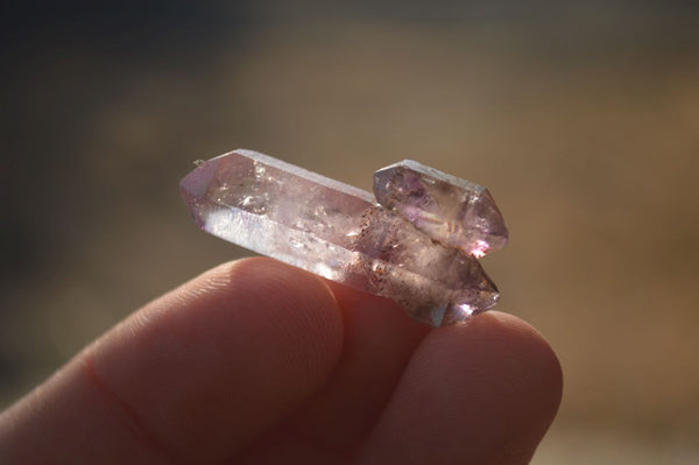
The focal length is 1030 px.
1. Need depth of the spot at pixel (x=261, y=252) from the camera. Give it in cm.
approx. 11.2 cm
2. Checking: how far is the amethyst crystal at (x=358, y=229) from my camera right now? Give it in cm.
approx. 11.0 cm
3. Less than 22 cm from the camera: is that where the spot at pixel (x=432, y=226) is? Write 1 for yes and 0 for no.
1
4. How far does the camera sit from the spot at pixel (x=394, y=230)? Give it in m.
approx. 0.109 m
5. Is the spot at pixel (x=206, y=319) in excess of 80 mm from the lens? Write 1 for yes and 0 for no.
1
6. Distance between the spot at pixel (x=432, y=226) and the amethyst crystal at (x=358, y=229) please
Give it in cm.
approx. 0.8 cm
